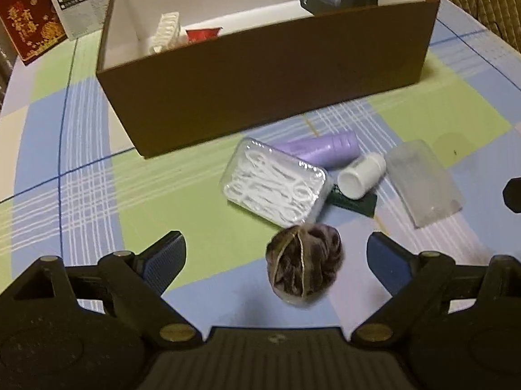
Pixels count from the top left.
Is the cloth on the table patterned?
Yes, it is.

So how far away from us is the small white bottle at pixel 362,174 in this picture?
About 27.0 cm

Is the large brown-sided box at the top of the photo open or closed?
The box is open at the top.

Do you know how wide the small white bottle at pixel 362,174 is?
About 2.8 cm

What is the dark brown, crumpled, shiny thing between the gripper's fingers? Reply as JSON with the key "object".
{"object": "bunched-up piece of brown fabric, like a scrunchie"}

